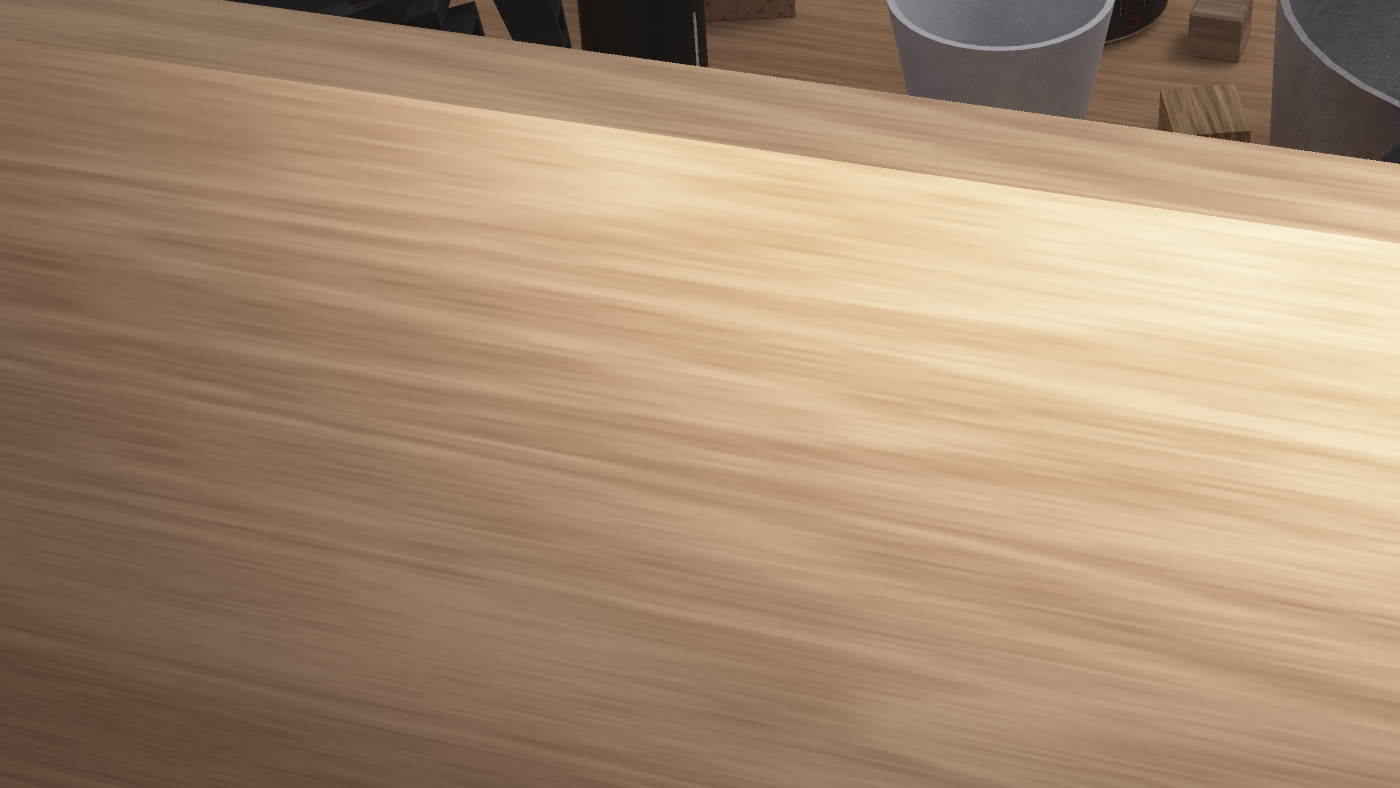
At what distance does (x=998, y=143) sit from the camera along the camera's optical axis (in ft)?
1.450

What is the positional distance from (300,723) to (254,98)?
0.150m

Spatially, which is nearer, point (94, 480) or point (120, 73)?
point (120, 73)

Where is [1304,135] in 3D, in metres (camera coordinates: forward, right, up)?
(1.042, 0.217, 0.093)

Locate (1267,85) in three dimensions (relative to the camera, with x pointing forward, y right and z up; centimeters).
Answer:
(120.9, 23.7, 12.9)

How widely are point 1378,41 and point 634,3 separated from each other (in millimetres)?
299

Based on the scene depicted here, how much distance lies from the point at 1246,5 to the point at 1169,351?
806 millimetres

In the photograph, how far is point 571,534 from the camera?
1.677 ft

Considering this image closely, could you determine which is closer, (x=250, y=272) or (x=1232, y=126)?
(x=250, y=272)

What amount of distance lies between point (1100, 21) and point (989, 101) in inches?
2.05

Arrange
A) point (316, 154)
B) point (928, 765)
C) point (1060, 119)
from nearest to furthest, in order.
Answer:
point (1060, 119) < point (316, 154) < point (928, 765)

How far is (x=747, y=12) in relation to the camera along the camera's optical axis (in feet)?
4.162

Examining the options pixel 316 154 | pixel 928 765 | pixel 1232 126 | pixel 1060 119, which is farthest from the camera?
pixel 1232 126

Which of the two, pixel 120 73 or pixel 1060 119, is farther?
pixel 120 73

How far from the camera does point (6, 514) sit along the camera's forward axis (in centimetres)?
56.0

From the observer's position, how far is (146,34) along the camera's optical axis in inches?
18.93

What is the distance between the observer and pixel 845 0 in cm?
128.0

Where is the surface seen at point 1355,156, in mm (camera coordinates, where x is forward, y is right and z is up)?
(1016, 230, 83)

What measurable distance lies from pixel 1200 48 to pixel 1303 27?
11.4cm

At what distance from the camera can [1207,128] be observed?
1.155 meters

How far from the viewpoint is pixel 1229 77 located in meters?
1.215

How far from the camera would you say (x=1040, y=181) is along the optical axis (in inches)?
17.07
